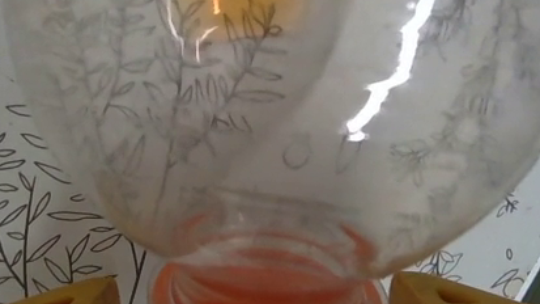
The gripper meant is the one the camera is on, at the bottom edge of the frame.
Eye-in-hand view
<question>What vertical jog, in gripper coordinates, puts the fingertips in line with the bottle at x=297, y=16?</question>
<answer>1.8 in up.</answer>
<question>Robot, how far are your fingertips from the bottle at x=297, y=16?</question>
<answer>2.1 in.</answer>
